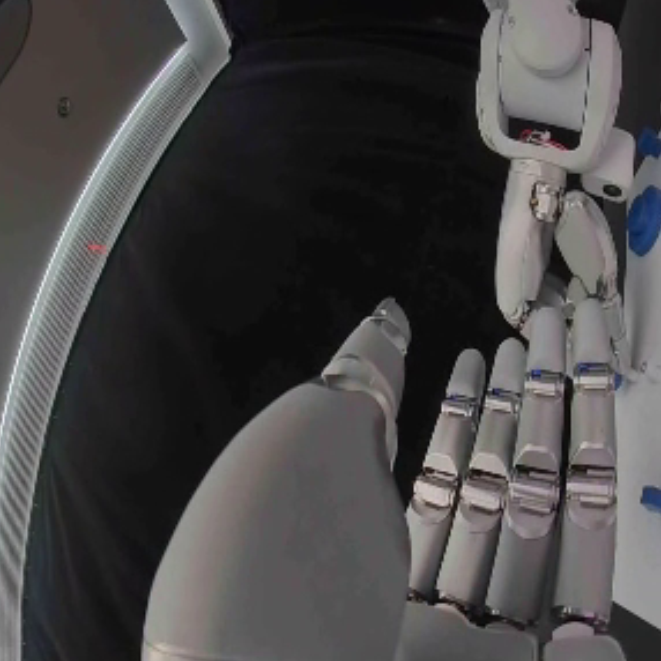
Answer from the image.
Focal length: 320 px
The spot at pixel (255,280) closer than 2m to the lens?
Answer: Yes.
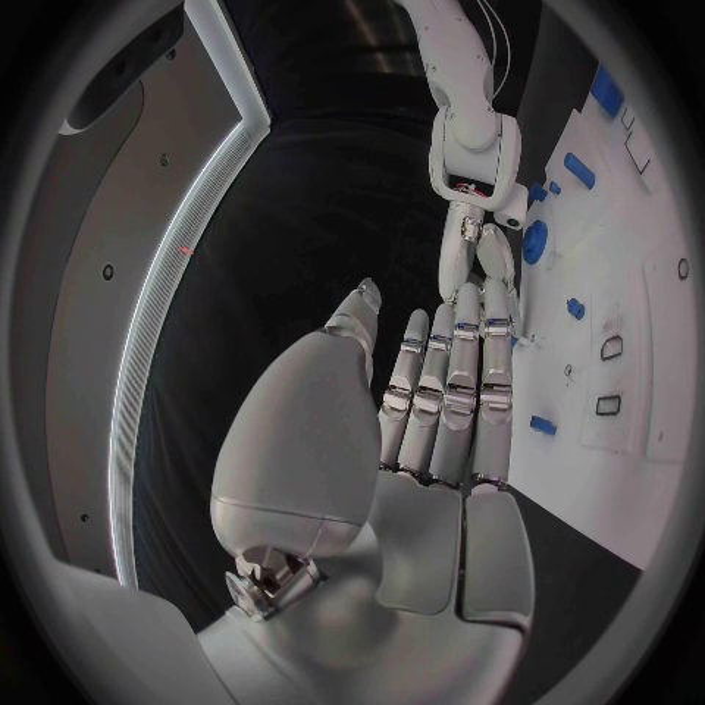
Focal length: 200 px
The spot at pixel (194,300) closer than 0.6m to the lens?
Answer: No.
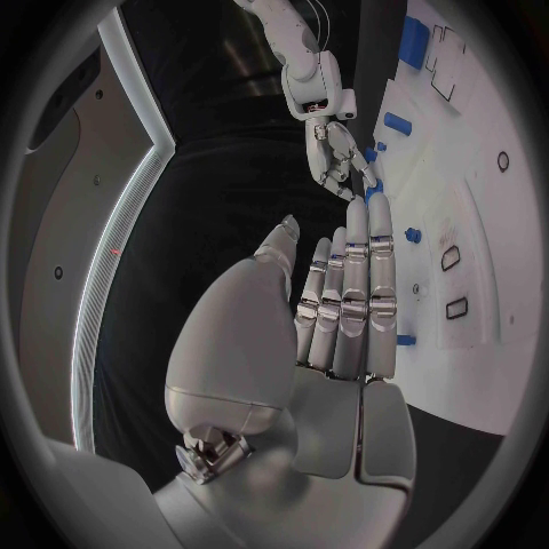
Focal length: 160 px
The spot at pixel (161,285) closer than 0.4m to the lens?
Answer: No.
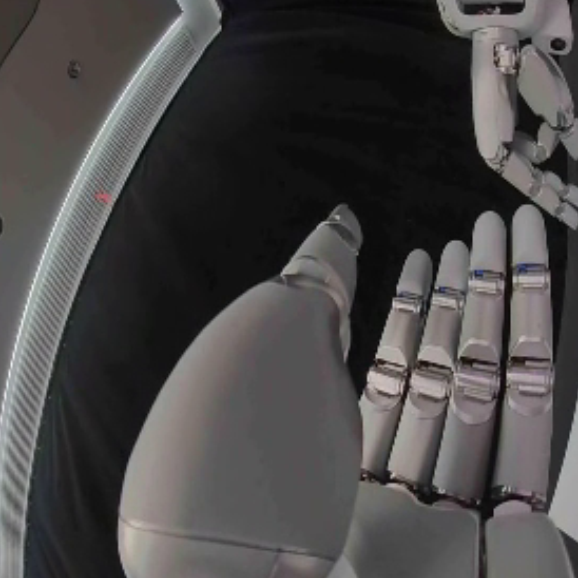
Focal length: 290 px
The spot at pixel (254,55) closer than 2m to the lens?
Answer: Yes.
